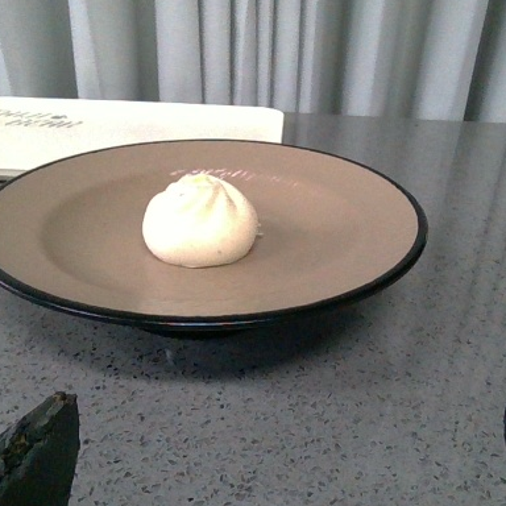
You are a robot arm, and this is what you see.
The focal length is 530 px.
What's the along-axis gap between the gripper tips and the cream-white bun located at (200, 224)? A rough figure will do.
15 cm.
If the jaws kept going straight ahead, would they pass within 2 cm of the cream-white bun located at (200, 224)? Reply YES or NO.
NO.
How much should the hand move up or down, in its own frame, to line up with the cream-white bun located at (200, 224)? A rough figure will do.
Down: 3 cm.
